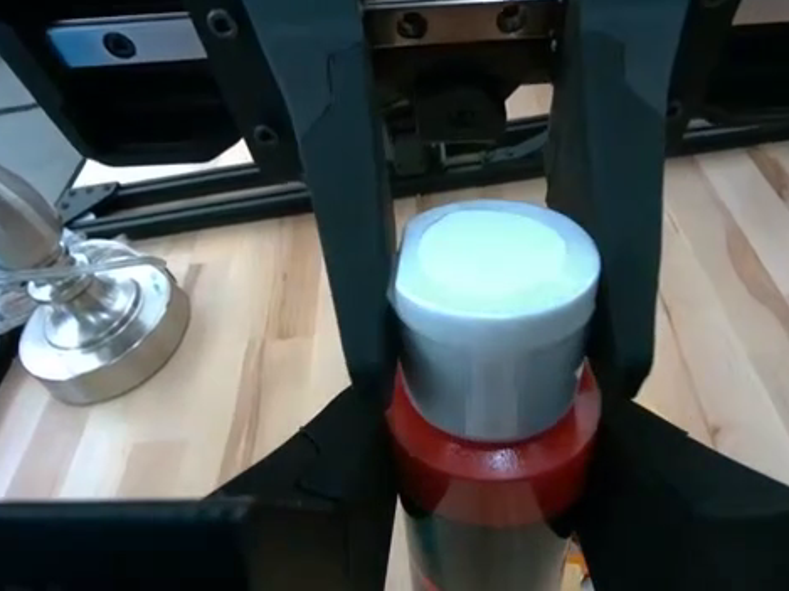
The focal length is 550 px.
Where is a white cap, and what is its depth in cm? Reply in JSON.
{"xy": [498, 268], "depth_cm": 6.6}
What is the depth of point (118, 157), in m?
0.135
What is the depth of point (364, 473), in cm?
6.8
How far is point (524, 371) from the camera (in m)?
0.064
